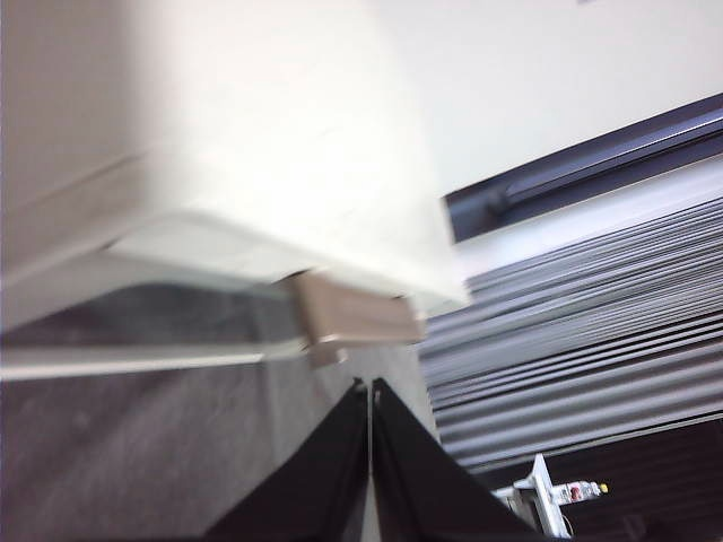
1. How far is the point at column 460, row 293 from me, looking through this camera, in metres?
That's 0.39 meters.
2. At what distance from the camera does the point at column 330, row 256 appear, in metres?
Estimated at 0.18 meters.
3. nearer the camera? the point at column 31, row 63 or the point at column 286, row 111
The point at column 31, row 63 is the nearer one.
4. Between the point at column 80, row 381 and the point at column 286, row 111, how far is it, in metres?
They're about 0.23 meters apart.
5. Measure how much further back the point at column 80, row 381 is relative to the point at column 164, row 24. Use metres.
The point at column 80, row 381 sits 0.19 meters further back.
